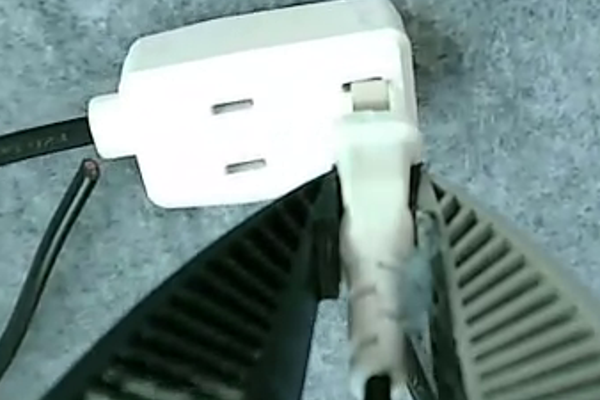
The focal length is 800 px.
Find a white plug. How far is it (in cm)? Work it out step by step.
Pixel: (208, 79)
Edge pixels: (93, 134), (412, 81)
Apparent size = sqrt((412 - 93)^2 + (134 - 81)^2) = 323 px
True size: about 6.0 cm
Distance = focal length * true size / apparent size = 800 * 6.0 / 323 = 14.9 cm
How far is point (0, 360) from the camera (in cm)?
18.3
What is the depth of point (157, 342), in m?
0.093
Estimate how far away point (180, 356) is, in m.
0.092
